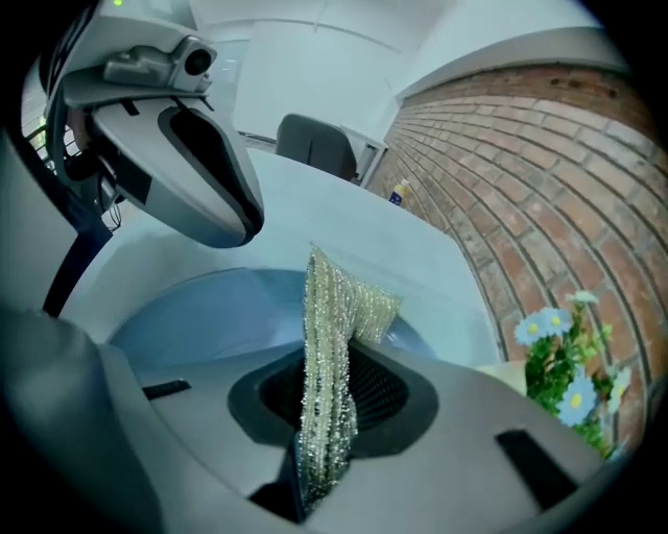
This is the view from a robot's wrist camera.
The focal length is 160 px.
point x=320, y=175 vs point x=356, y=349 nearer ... Point x=356, y=349
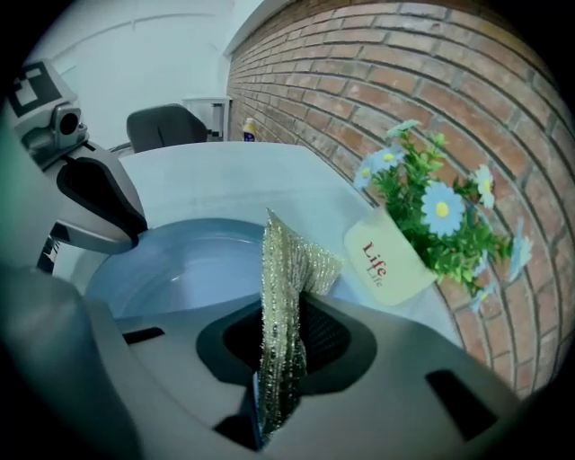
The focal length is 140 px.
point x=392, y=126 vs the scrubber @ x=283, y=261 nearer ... The scrubber @ x=283, y=261
